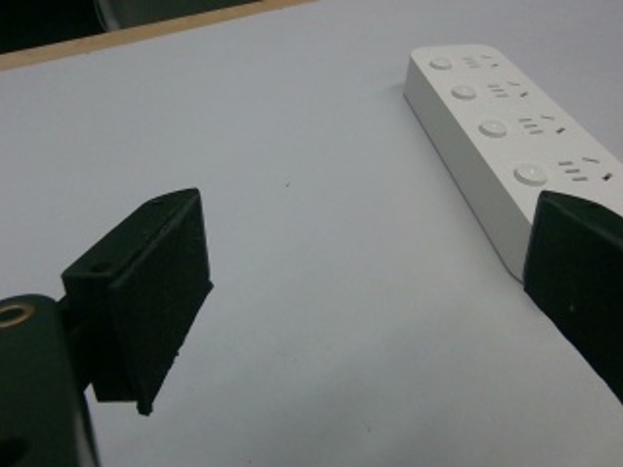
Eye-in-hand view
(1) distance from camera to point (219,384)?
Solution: About 16 centimeters from the camera.
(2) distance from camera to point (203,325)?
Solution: About 18 centimeters from the camera.
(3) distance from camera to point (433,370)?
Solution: About 16 centimeters from the camera.
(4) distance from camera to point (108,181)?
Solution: About 26 centimeters from the camera.
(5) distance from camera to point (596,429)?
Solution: About 14 centimeters from the camera.
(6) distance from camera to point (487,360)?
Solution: About 16 centimeters from the camera.
